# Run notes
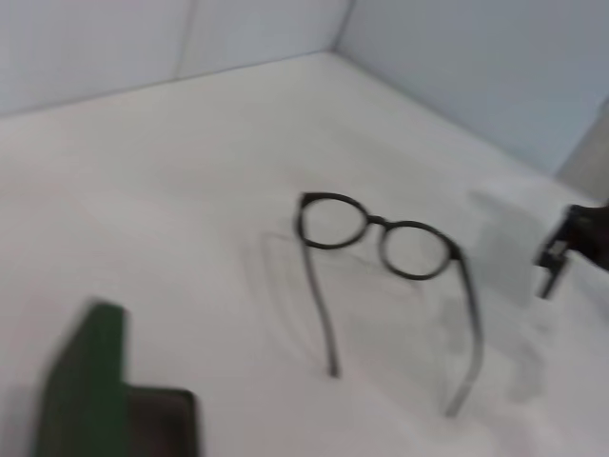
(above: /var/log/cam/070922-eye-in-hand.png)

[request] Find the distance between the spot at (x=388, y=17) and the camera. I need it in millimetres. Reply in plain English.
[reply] Looks like 867 millimeters.
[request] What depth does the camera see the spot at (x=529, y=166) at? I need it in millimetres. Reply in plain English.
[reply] 839 millimeters from the camera.
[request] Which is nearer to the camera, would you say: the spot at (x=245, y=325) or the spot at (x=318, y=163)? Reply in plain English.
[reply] The spot at (x=245, y=325) is in front.
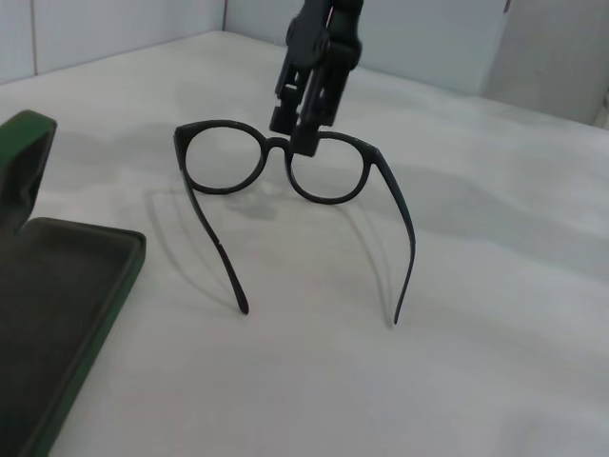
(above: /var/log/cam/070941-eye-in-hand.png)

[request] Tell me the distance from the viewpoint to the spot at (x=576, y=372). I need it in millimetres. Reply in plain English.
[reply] Approximately 311 millimeters.
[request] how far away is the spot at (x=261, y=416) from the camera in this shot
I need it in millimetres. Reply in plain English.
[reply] Its depth is about 249 millimeters.
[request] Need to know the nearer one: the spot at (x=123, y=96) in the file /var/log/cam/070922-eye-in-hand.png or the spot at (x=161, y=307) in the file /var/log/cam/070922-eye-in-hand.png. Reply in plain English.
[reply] Looks like the spot at (x=161, y=307) in the file /var/log/cam/070922-eye-in-hand.png.
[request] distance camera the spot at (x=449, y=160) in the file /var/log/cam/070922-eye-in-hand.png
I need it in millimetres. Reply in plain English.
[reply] Depth: 752 millimeters.
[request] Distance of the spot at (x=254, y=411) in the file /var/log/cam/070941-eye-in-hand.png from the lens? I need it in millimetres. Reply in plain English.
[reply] I'd estimate 251 millimeters.
